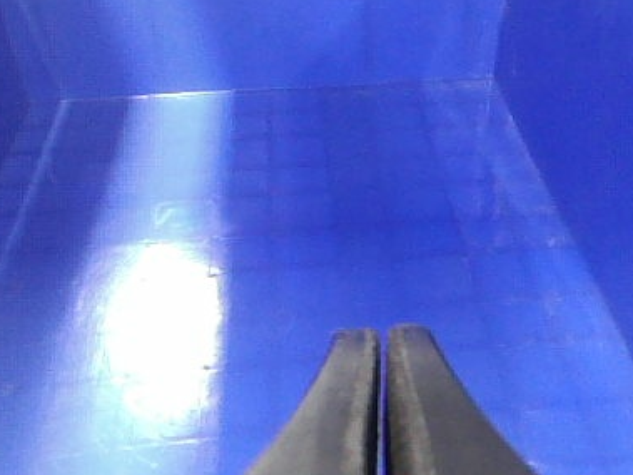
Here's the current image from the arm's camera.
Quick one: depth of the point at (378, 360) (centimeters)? 10.6 cm
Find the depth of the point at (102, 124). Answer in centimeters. 52.9 cm
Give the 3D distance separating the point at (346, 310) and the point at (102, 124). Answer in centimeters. 23.1 cm
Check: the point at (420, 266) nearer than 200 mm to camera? no
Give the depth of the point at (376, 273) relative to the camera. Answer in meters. 0.405 m
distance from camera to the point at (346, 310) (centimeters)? 38.5 cm
